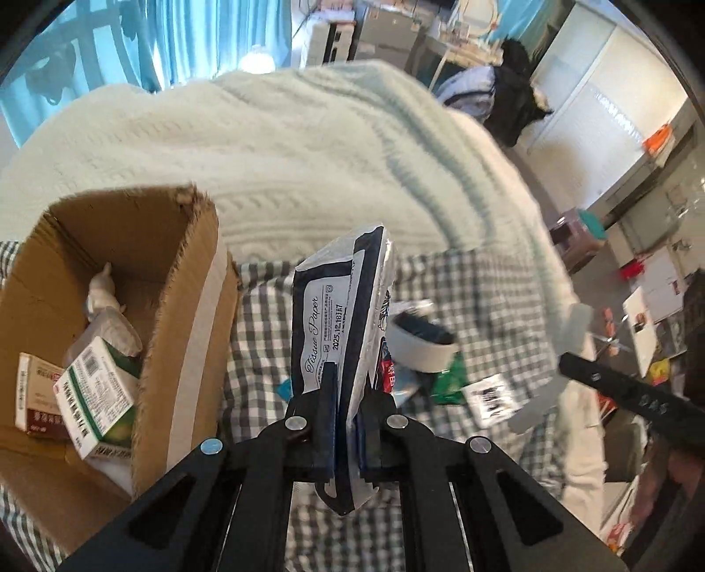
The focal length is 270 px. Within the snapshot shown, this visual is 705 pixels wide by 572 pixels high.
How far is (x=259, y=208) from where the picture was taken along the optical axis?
0.29m

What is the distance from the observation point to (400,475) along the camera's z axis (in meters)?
0.06

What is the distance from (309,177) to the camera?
33.4 cm

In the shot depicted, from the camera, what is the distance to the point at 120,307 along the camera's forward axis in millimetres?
229

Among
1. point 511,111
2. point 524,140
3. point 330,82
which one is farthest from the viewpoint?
point 524,140

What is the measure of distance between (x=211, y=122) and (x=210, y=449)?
1.638 ft

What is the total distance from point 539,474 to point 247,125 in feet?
2.39

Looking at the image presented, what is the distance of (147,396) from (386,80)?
0.64 meters

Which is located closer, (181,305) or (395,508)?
(181,305)

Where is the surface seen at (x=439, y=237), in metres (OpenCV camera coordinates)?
(0.129, -0.086, 0.344)

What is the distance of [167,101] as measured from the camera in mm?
354

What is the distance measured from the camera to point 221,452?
6.2 cm

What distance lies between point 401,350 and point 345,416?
17.5 centimetres

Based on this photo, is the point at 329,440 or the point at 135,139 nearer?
the point at 329,440

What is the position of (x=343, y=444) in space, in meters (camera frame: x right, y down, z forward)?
(0.000, 0.050, 0.086)

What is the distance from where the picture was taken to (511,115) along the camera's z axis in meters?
1.09

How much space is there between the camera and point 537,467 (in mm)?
267

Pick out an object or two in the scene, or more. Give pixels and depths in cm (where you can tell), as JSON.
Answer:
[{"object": "open cardboard box", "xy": [185, 317], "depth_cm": 13.7}, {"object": "tissue pack", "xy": [339, 308]}, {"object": "crumpled white bag", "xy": [105, 308]}, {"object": "green-and-white carton", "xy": [99, 391]}]
